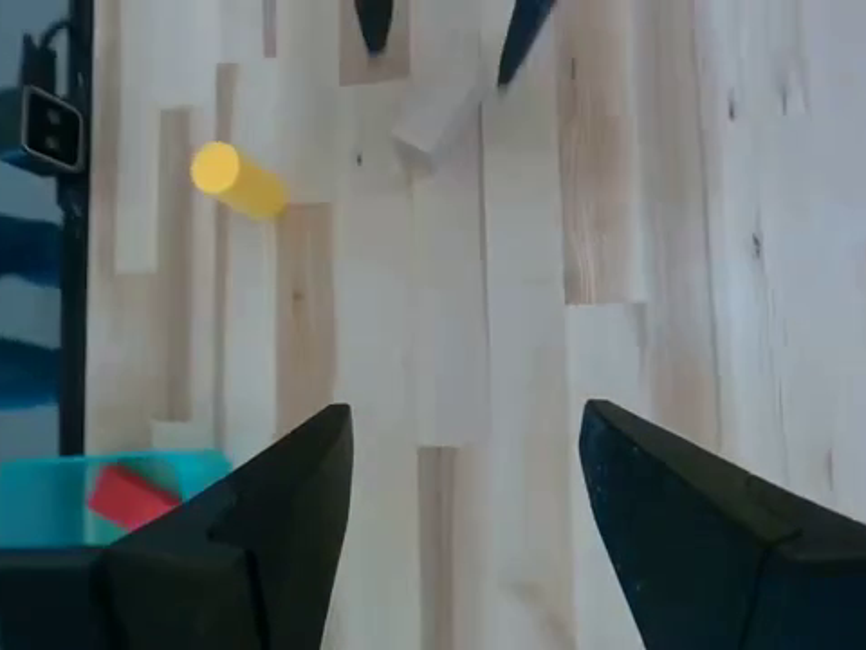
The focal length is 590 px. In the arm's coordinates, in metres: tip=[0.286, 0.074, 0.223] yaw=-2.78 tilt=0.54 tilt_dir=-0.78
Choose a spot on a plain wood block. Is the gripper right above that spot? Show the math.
Plain wood block: pixel (437, 120)
Spot straight below the gripper: (527, 417)
Error right in the image ≈ -0.050 m
Error up in the image ≈ 0.179 m
Image right, in the arm's axes = (cos(yaw), sin(yaw)) = (cos(-2.78), sin(-2.78)) = (-0.935, -0.354)
Image up, in the arm's axes = (-sin(yaw), cos(yaw)) = (0.354, -0.935)
Move = error right × image right + error up × image up = -0.050 × (-0.935, -0.354) + 0.179 × (0.354, -0.935) = (0.110, -0.150) m
New position = tip + move = (0.286, 0.074) + (0.110, -0.150) = (0.396, -0.076) m
Length of the move = √(0.110² + (-0.150)²) = 0.186 m
Lined up (within 0.02 m)? 0.186 ≥ 0.02, so no
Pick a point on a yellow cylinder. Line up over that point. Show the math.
Yellow cylinder: pixel (239, 179)
Spot straight below the gripper: (527, 417)
Error right in the image ≈ -0.148 m
Error up in the image ≈ 0.128 m
Image right, in the arm's axes = (cos(yaw), sin(yaw)) = (cos(-2.78), sin(-2.78)) = (-0.935, -0.354)
Image up, in the arm's axes = (-sin(yaw), cos(yaw)) = (0.354, -0.935)
Move = error right × image right + error up × image up = -0.148 × (-0.935, -0.354) + 0.128 × (0.354, -0.935) = (0.184, -0.067) m
New position = tip + move = (0.286, 0.074) + (0.184, -0.067) = (0.470, 0.007) m
Length of the move = √(0.184² + (-0.067)²) = 0.196 m
Lined up already (within 0.02 m)? 0.196 ≥ 0.02, so no
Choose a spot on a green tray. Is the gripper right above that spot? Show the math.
Green tray: pixel (29, 497)
Spot straight below the gripper: (527, 417)
Error right in the image ≈ -0.292 m
Error up in the image ≈ -0.050 m
Image right, in the arm's axes = (cos(yaw), sin(yaw)) = (cos(-2.78), sin(-2.78)) = (-0.935, -0.354)
Image up, in the arm's axes = (-sin(yaw), cos(yaw)) = (0.354, -0.935)
Move = error right × image right + error up × image up = -0.292 × (-0.935, -0.354) + (-0.050) × (0.354, -0.935) = (0.255, 0.150) m
New position = tip + move = (0.286, 0.074) + (0.255, 0.150) = (0.541, 0.224) m
Length of the move = √(0.255² + 0.150²) = 0.296 m
Lined up (within 0.02 m)? 0.296 ≥ 0.02, so no
